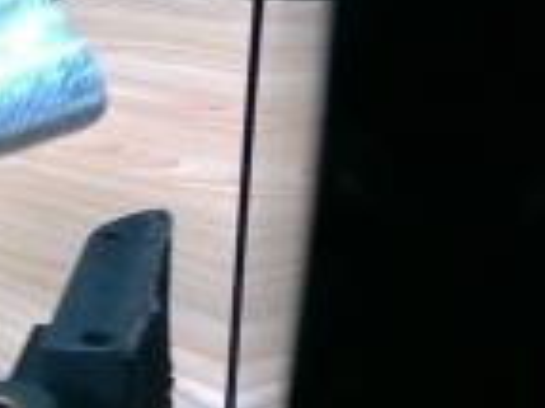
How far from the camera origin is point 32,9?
0.225m

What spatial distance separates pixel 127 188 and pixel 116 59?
18.5cm

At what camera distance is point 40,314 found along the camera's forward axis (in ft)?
1.073

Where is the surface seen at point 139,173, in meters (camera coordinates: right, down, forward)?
(-0.069, -0.015, 0.423)

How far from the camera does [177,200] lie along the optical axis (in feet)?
1.292

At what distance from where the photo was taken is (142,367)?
81mm

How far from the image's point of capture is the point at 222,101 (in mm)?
490

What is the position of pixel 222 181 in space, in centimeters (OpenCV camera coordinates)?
(-2.5, -1.1, 40.7)

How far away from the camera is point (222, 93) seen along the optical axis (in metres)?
0.497

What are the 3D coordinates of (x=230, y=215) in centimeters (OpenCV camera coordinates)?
(-2.0, 0.6, 37.8)

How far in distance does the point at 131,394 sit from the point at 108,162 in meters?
0.371

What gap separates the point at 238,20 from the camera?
60.5 centimetres

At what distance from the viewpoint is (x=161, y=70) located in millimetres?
540

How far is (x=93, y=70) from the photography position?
22.5 centimetres
